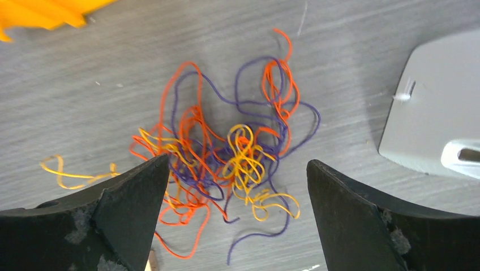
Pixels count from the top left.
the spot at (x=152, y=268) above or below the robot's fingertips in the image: Below
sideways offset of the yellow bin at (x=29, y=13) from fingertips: Left 15.9 centimeters
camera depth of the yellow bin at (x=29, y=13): 18.5 centimeters
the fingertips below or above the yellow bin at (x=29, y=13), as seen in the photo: Below
